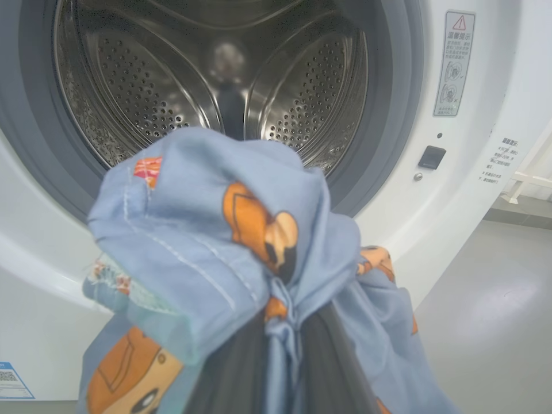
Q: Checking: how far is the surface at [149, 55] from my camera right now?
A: about 43.0cm
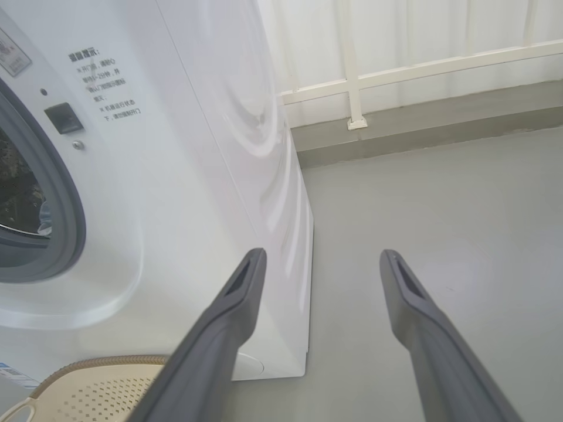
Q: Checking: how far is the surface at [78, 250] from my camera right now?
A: about 33.2cm
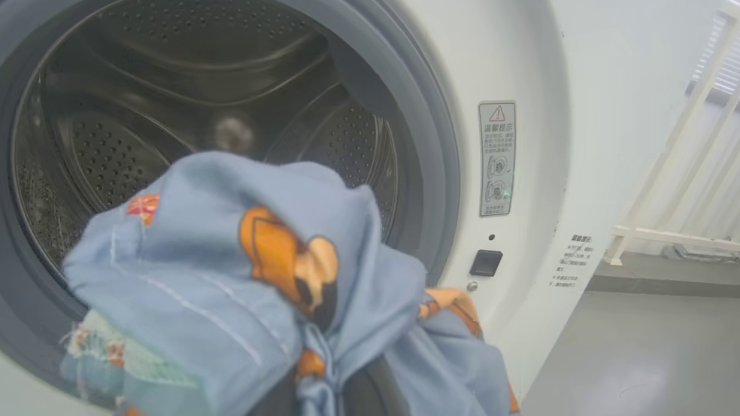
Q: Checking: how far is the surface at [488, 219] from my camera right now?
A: about 27.2cm
